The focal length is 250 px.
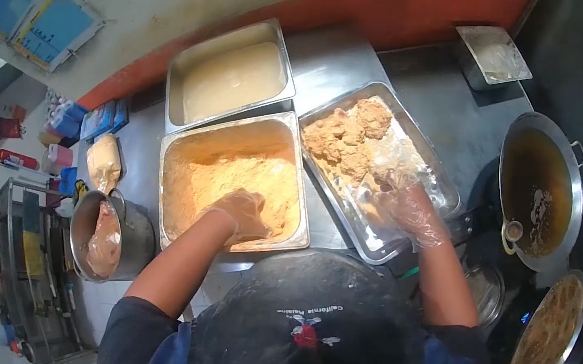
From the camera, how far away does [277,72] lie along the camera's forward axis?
22.86 inches

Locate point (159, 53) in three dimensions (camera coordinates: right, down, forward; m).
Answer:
(-0.399, -0.385, 0.602)

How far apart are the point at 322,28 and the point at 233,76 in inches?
12.49

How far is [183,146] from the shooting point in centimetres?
54.3

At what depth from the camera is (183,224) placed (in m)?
0.548

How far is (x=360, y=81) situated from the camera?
2.054ft

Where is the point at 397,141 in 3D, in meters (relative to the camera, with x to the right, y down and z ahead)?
(0.268, -0.101, 0.584)

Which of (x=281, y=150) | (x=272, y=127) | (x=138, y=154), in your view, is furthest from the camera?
(x=138, y=154)

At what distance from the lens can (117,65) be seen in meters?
0.583

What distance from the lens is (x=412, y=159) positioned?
1.867ft

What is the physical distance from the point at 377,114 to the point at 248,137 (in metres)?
0.312

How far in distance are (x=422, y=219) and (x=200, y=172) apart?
1.750 feet

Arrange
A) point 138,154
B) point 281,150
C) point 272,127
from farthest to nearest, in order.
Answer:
1. point 138,154
2. point 281,150
3. point 272,127

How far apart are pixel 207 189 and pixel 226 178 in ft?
0.206

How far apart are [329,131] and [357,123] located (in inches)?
2.90

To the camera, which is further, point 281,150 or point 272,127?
point 281,150

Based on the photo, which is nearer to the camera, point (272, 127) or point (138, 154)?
point (272, 127)

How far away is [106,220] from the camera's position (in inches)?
20.18

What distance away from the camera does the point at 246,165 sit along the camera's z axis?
0.614 metres

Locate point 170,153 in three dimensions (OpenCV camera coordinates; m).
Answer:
(-0.281, -0.065, 0.529)

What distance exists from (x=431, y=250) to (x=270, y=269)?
10.45 inches

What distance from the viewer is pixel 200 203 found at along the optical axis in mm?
623
